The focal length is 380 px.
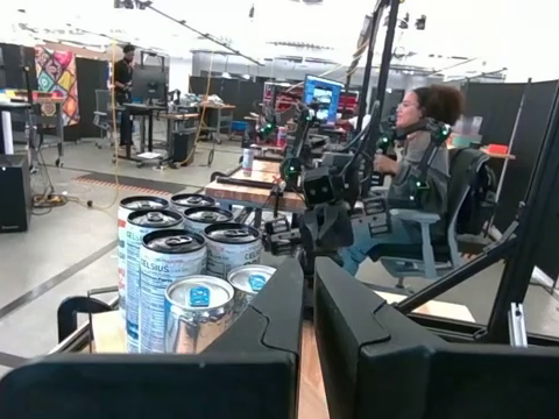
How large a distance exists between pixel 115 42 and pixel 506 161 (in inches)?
202.83

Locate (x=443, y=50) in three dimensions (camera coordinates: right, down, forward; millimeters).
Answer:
(2028, -1976, 4730)

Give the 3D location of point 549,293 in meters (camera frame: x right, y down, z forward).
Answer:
(2.208, 0.692, 3.122)

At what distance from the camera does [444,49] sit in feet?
15.51

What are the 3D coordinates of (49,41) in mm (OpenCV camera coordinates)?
(-3223, -2357, 5159)

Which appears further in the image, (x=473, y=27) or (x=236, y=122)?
(x=236, y=122)

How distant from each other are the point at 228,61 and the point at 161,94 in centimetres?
113.0

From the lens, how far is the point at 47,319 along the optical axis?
2113mm

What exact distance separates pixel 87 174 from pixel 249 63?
278.4 cm

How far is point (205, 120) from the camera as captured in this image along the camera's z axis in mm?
5672

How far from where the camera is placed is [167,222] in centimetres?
35.8

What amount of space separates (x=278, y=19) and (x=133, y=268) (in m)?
5.25

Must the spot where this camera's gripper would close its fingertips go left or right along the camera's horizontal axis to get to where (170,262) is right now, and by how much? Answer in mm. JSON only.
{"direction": "left", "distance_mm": 95}

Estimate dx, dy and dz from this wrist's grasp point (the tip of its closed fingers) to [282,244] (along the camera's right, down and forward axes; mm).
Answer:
(-3, 34, 469)

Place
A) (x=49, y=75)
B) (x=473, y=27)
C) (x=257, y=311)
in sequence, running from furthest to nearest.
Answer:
(x=49, y=75) → (x=473, y=27) → (x=257, y=311)

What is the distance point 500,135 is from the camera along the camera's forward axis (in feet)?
14.15

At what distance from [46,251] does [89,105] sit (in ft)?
12.16

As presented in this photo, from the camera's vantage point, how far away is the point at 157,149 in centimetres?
595.2

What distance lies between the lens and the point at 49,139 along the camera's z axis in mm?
5910

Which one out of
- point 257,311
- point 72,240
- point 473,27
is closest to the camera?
point 257,311

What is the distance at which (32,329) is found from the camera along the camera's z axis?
6.575 feet

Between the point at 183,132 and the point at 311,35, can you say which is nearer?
the point at 311,35

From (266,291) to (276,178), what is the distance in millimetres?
1978

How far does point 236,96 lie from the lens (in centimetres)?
543.3

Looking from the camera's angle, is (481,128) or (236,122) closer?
(481,128)

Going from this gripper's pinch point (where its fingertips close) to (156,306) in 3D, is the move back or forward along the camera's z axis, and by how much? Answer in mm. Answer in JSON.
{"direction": "forward", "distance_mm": 202}

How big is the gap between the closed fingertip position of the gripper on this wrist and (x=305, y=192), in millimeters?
470
